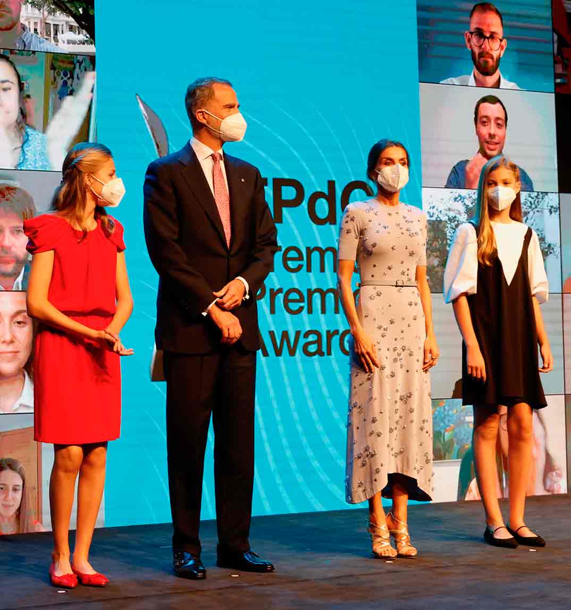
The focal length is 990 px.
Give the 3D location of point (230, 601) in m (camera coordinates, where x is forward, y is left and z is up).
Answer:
(2.78, 0.15, -0.83)

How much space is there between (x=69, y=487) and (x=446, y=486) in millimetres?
2596

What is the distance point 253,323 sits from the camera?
130 inches

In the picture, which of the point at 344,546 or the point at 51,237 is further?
the point at 344,546

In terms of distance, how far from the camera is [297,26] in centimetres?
500

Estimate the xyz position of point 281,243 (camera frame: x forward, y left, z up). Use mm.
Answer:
(4906, 20, 302)

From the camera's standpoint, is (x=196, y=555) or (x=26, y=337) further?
(x=26, y=337)

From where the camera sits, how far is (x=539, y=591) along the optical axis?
2.87 meters

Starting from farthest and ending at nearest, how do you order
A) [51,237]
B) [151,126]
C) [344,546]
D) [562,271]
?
1. [562,271]
2. [151,126]
3. [344,546]
4. [51,237]

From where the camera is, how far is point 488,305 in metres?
3.79

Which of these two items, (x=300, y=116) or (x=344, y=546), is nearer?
(x=344, y=546)

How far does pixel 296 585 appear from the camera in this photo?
3.01 metres

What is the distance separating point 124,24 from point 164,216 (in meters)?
1.77

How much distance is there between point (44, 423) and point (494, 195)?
187 centimetres

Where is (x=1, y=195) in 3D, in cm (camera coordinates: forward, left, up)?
(430, 123, 48)

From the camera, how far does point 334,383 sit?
4.99 metres

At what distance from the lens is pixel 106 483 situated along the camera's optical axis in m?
4.45

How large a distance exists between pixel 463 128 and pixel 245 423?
2704mm

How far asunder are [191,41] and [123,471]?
2052 mm

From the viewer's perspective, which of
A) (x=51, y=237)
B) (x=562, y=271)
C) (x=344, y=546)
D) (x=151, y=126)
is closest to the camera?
(x=51, y=237)

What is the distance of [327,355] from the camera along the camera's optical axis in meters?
4.98

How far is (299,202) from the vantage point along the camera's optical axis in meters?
4.96

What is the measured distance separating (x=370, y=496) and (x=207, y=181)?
123cm
